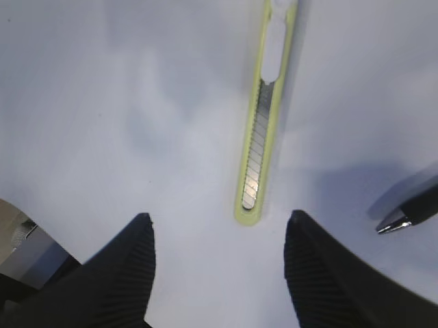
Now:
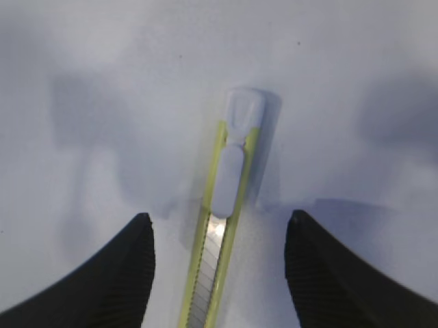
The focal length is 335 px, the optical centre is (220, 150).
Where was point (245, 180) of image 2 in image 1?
[288, 49]
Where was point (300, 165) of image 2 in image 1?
[334, 38]
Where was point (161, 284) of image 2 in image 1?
[224, 151]
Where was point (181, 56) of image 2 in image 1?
out of view
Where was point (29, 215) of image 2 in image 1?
[119, 103]
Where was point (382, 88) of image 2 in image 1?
out of view
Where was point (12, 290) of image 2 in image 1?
[109, 165]
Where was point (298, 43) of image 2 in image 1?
out of view
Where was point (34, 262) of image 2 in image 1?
[125, 141]
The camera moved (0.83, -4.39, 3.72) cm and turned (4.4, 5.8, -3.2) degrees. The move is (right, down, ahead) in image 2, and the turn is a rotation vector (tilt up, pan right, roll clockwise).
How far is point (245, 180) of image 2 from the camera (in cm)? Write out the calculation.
Same point in image 1: (288, 49)
Lens distortion: small
Without the rotation = (288, 49) rotated by (-4.4, -5.8, 3.2) degrees = (257, 81)
Disparity in y = 81 - 180 = -99 px
Pixels from centre = 81 - 150 = -69 px
Depth = (focal length * move down - pixels from centre * move ahead) / disparity = (335 * (-4.39) - (-69) * 3.72) / (-99) = (-1470.65 - (-256.68)) / (-99) = -1213.97 / (-99) = 12.3 cm
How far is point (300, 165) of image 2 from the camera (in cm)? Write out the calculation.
Same point in image 1: (334, 38)
Lens distortion: small
Without the rotation = (334, 38) rotated by (-4.4, -5.8, 3.2) degrees = (300, 74)
Disparity in y = 74 - 165 = -91 px
Pixels from centre = 74 - 150 = -76 px
Depth = (focal length * move down - pixels from centre * move ahead) / disparity = (335 * (-4.39) - (-76) * 3.72) / (-91) = (-1470.65 - (-282.72)) / (-91) = -1187.93 / (-91) = 13.1 cm
